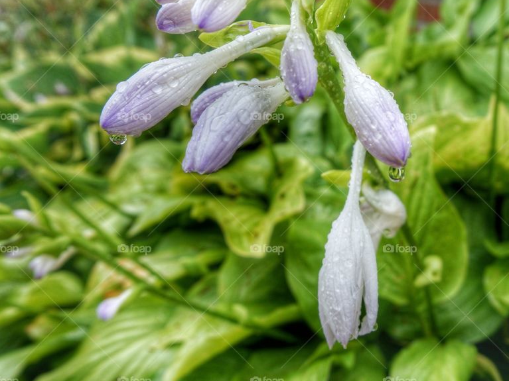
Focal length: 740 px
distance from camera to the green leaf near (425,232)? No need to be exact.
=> ~40 centimetres
